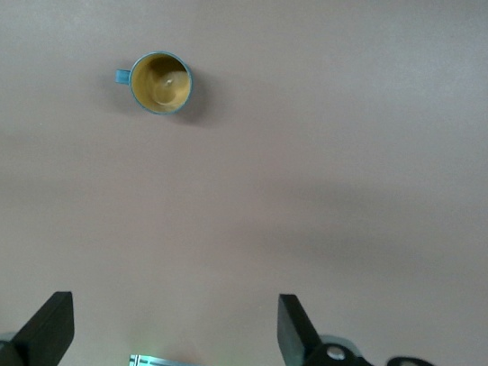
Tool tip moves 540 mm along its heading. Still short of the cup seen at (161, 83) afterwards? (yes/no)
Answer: No
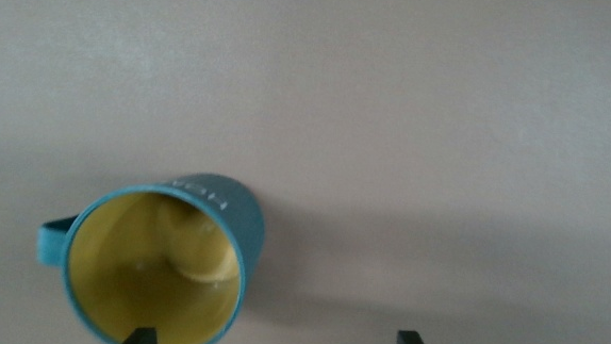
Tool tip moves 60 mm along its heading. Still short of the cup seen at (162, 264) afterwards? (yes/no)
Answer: Yes
